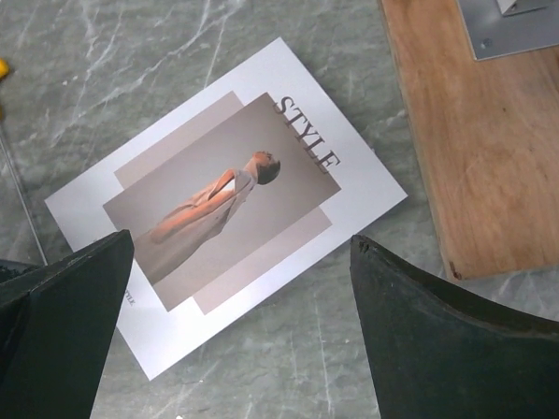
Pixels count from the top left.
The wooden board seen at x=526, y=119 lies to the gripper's right.
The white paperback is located 15 centimeters from the end effector's fingertips.
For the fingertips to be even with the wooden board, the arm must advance 17 centimeters.
